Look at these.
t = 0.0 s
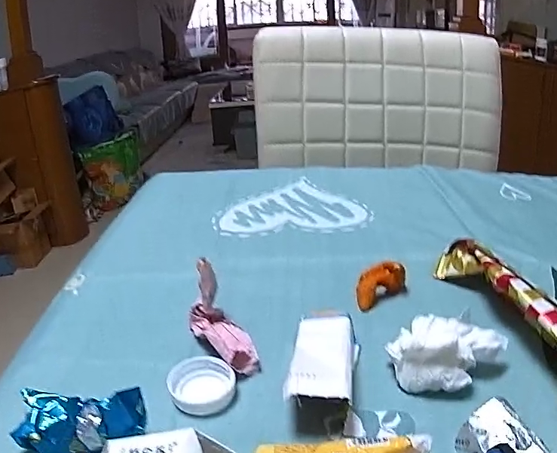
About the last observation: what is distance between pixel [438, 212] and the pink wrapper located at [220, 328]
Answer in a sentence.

Taking depth into account, pixel [438, 212] and the pink wrapper located at [220, 328] are 30.3 cm apart.

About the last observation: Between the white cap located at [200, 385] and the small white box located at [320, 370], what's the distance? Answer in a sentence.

The estimated distance from the small white box located at [320, 370] to the white cap located at [200, 385] is 7.8 cm.

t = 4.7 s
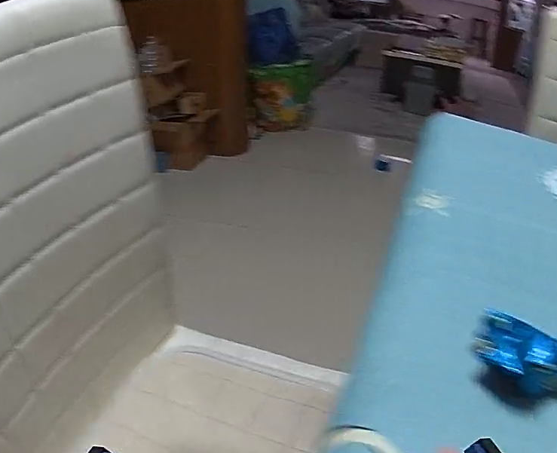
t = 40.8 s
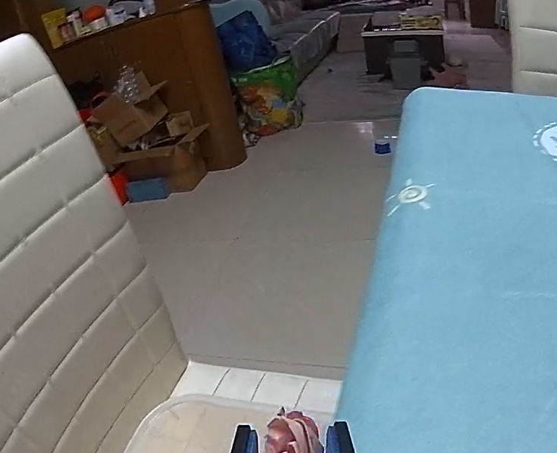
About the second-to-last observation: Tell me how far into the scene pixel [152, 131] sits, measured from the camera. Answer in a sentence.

Relative to the camera, pixel [152, 131] sits at a depth of 218.0 cm.

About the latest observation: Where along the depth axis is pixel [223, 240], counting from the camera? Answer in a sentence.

The camera's distance to pixel [223, 240] comes out to 178.3 cm.

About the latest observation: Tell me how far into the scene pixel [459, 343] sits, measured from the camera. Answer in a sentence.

Measured from the camera, pixel [459, 343] is 21.6 cm away.

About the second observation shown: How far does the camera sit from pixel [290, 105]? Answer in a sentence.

From the lens, pixel [290, 105] is about 261.3 cm away.

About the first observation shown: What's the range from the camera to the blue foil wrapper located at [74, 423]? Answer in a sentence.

The blue foil wrapper located at [74, 423] lies at roughly 21.3 cm from the camera.

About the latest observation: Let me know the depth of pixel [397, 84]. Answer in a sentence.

From where the picture was taken, pixel [397, 84] is about 304.1 cm away.

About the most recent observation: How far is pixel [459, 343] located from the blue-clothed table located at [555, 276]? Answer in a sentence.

Measured in 3D, the distance from pixel [459, 343] to the blue-clothed table located at [555, 276] is 8.6 cm.

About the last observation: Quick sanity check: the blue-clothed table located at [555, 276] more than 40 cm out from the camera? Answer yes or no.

No.

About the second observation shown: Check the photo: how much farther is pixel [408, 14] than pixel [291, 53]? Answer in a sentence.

The additional distance from the camera to pixel [408, 14], beyond pixel [291, 53], is 266.2 cm.

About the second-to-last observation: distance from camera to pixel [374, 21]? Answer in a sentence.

Relative to the camera, pixel [374, 21] sits at a depth of 489.7 cm.

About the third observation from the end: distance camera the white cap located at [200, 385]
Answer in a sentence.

The white cap located at [200, 385] lies at roughly 26.7 cm from the camera.

